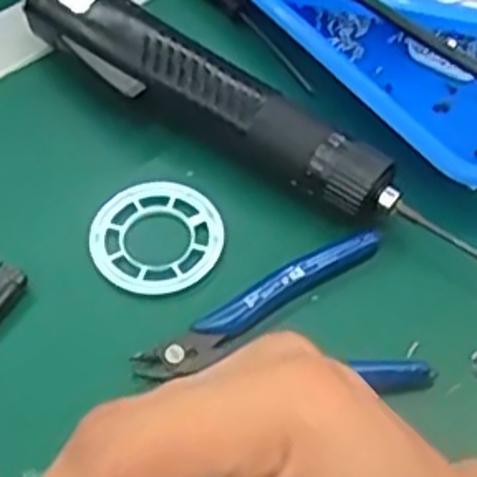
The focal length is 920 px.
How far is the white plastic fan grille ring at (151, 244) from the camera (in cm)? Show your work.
Edge pixels: (87, 238), (225, 238)
Real size ≈ 6.2 cm
Apparent size = 225 − 87 = 138 px
Depth = focal length × real size / apparent size = 920 × 6.2 / 138 = 41.3 cm
